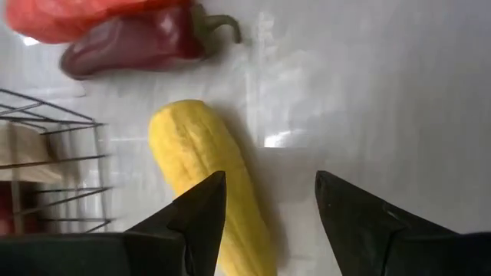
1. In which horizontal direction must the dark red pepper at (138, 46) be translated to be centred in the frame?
right
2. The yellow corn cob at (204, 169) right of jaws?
no
